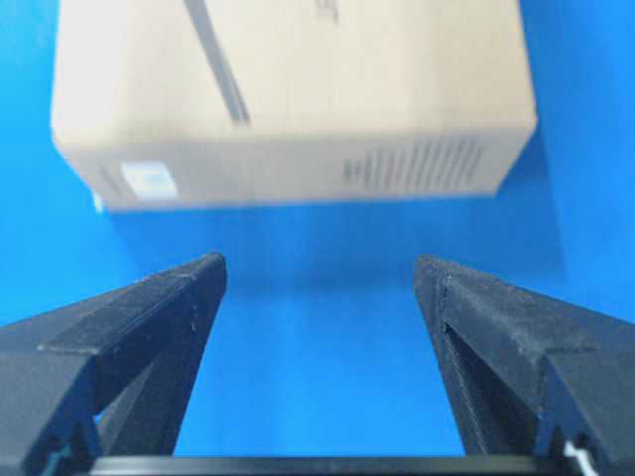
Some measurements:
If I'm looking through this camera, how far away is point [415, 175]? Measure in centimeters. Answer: around 31.9 centimeters
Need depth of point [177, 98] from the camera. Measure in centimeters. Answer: around 27.5 centimeters
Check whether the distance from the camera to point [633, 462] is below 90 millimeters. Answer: yes
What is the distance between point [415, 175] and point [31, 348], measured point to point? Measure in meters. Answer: around 0.252 meters
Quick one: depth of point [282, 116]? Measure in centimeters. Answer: around 27.6 centimeters
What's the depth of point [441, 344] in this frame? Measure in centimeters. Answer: around 14.0 centimeters
